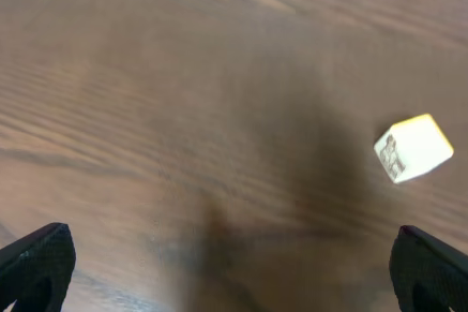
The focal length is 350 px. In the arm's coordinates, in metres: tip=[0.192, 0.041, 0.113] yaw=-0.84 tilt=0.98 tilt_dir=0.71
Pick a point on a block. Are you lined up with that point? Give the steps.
Block: pixel (413, 149)
Where the gripper would land if it went straight down: (220, 283)
Offset right in the image ~ 0.117 m
Offset up in the image ~ 0.074 m
Image right, in the arm's axes = (cos(yaw), sin(yaw)) = (cos(-0.84), sin(-0.84)) = (0.667, -0.745)
Image up, in the arm's axes = (-sin(yaw), cos(yaw)) = (0.745, 0.667)
Move = offset right * image right + offset up * image up = 0.117 * (0.667, -0.745) + 0.074 * (0.745, 0.667) = (0.133, -0.038) m
Target = tip + move = (0.192, 0.041) + (0.133, -0.038) = (0.325, 0.003) m
Length of the move = sqrt(0.133**2 + (-0.038)**2) = 0.138 m
Lined up (within 0.02 m)? 0.138 >= 0.02, so no
